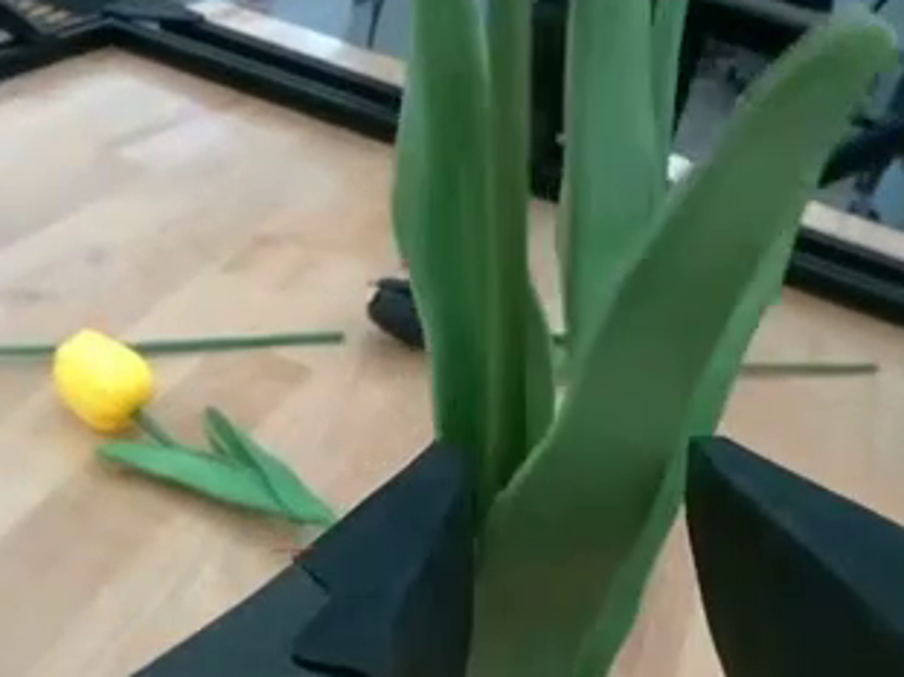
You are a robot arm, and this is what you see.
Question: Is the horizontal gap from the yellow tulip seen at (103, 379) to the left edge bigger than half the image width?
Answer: No.

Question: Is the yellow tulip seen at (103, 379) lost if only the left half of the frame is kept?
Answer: No.

